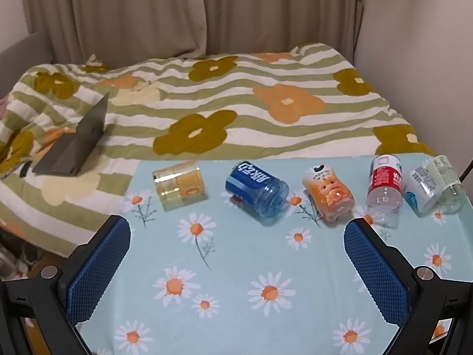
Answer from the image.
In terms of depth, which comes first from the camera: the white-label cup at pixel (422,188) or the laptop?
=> the white-label cup
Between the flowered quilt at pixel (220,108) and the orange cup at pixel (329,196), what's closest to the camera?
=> the orange cup
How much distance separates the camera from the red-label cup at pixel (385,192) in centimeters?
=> 36.1 cm
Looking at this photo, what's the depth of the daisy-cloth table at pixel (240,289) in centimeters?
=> 31.0 cm
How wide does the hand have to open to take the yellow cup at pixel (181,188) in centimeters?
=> 8.1 cm
